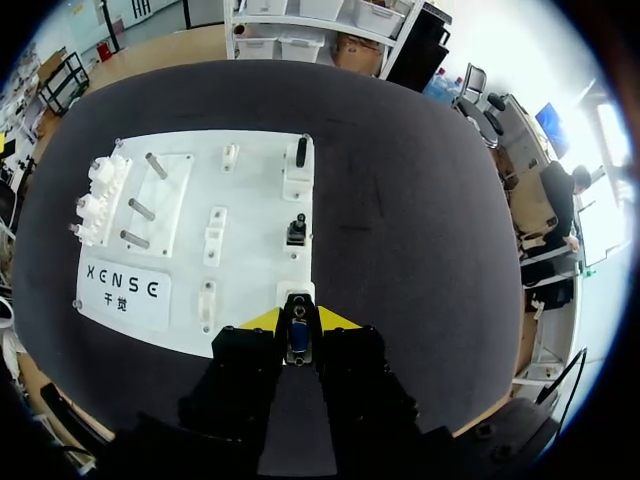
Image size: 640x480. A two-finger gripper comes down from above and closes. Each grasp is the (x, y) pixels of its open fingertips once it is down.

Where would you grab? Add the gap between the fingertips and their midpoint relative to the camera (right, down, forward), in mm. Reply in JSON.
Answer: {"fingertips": [[284, 132], [320, 197]], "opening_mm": 87, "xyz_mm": [-7, -72, 203]}

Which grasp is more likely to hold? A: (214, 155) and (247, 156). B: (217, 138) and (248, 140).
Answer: A

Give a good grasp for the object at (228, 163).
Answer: [[215, 158], [244, 160]]

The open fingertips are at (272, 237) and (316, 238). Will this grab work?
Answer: Yes

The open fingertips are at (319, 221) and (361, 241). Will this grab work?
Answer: No

